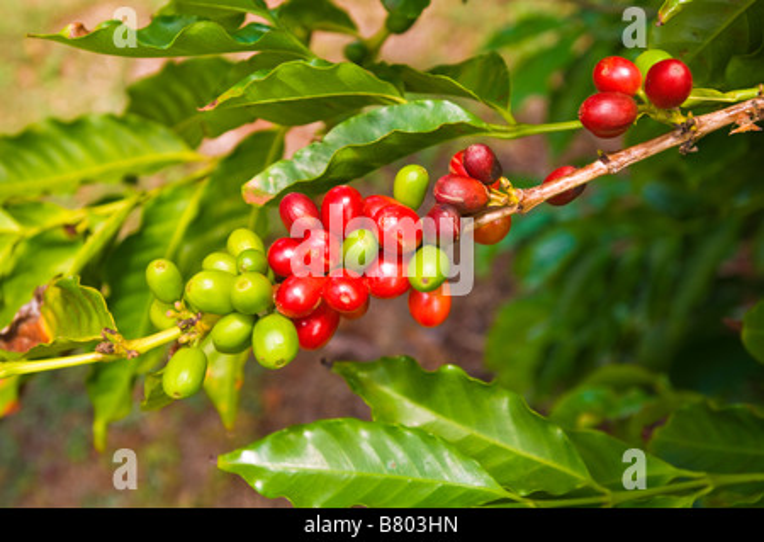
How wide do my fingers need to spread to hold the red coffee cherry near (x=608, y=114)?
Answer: 0.012 m
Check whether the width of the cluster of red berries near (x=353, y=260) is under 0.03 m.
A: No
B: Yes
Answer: A: No
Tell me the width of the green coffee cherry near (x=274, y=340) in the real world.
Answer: 0.012 m
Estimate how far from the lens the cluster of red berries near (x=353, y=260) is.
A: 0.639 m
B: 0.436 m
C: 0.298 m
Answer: C: 0.298 m
